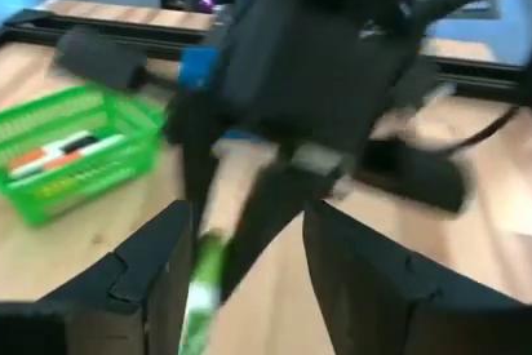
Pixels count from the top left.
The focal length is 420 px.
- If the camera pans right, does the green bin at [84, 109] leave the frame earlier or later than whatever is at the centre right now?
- Earlier
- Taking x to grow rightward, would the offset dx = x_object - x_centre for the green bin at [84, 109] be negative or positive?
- Negative
